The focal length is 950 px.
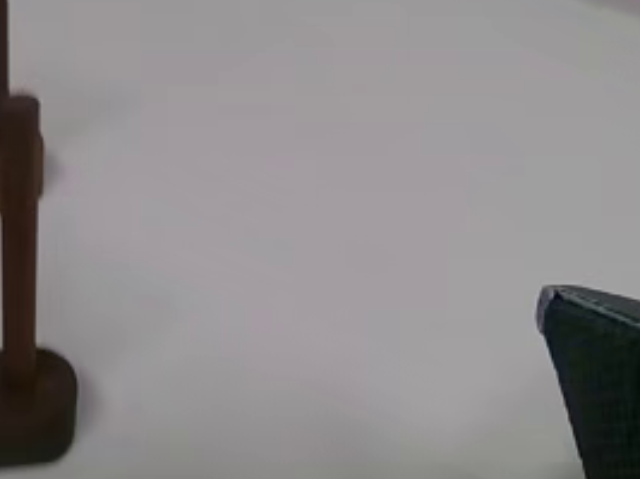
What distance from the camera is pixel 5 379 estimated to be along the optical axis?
0.677 ft

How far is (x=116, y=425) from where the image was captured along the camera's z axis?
0.226m

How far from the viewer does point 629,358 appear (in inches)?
3.62

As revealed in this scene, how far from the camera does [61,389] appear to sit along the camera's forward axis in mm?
210

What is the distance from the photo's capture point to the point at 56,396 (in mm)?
208

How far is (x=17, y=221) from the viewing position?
0.590ft

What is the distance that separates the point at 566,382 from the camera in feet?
0.343
